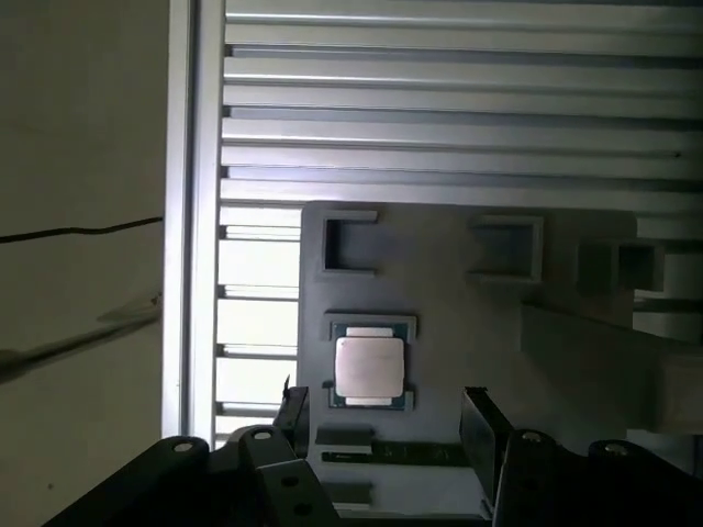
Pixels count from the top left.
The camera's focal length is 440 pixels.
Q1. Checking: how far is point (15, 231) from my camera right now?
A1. About 110 cm.

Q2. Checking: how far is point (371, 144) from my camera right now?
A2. About 28 cm.

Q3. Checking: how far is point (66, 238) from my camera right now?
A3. About 110 cm.

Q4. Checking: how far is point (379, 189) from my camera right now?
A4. About 28 cm.

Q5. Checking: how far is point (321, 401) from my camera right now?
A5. About 28 cm.

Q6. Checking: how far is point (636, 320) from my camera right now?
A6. About 29 cm.

